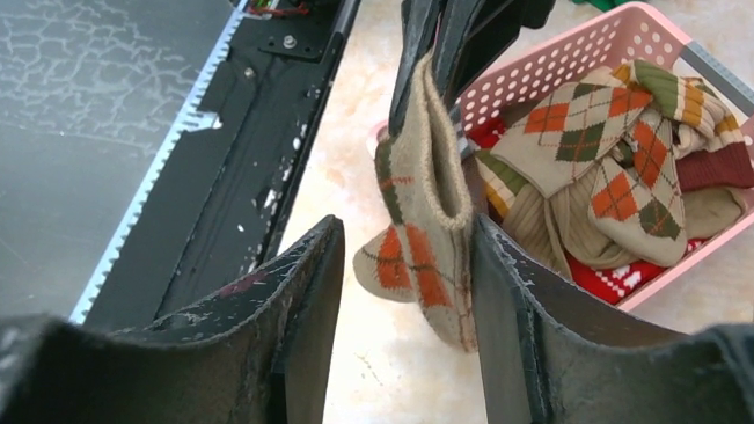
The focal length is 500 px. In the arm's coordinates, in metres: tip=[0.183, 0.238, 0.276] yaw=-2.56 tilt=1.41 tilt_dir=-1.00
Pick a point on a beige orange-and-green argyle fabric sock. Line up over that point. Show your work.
Beige orange-and-green argyle fabric sock: pixel (434, 233)
Going straight down, the gripper lands at: (406, 236)
Gap right in the image ≈ 0.007 m
Gap up in the image ≈ -0.004 m
Image right, in the arm's axes = (cos(yaw), sin(yaw)) = (cos(-2.56), sin(-2.56)) = (-0.836, -0.549)
Image up, in the arm's axes = (-sin(yaw), cos(yaw)) = (0.549, -0.836)
Move = gap right × image right + gap up × image up = 0.007 × (-0.836, -0.549) + (-0.004) × (0.549, -0.836) = (-0.008, 0.000) m
Goal = tip + move = (0.183, 0.238) + (-0.008, 0.000) = (0.175, 0.238) m
Distance to move = √((-0.008)² + 0.000²) = 0.008 m
Already lined up (within 0.02 m)? 0.008 < 0.02, so yes
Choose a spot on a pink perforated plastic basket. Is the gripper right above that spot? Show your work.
Pink perforated plastic basket: pixel (629, 34)
Going straight down, the gripper lands at: (406, 236)
Gap right in the image ≈ 0.211 m
Gap up in the image ≈ 0.285 m
Image right, in the arm's axes = (cos(yaw), sin(yaw)) = (cos(-2.56), sin(-2.56)) = (-0.836, -0.549)
Image up, in the arm's axes = (-sin(yaw), cos(yaw)) = (0.549, -0.836)
Move = gap right × image right + gap up × image up = 0.211 × (-0.836, -0.549) + 0.285 × (0.549, -0.836) = (-0.020, -0.354) m
Goal = tip + move = (0.183, 0.238) + (-0.020, -0.354) = (0.163, -0.116) m
Distance to move = √((-0.020)² + (-0.354)²) = 0.355 m
Lined up (within 0.02 m)? 0.355 ≥ 0.02, so no
